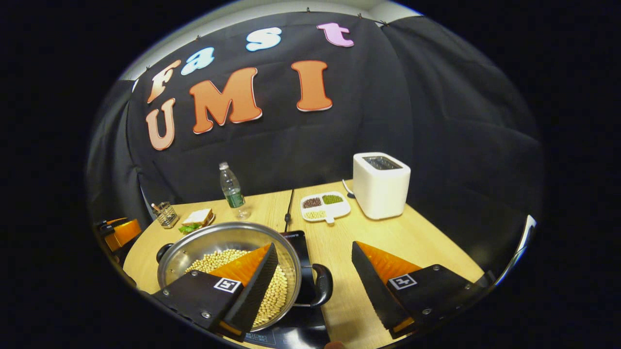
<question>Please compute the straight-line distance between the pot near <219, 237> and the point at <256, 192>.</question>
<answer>A string stretched from the pot near <219, 237> to the point at <256, 192> would measure 465 millimeters.</answer>
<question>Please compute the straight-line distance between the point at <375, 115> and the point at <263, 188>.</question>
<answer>A string stretched from the point at <375, 115> to the point at <263, 188> would measure 718 millimeters.</answer>
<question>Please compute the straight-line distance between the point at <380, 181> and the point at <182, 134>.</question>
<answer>A string stretched from the point at <380, 181> to the point at <182, 134> would measure 894 millimeters.</answer>
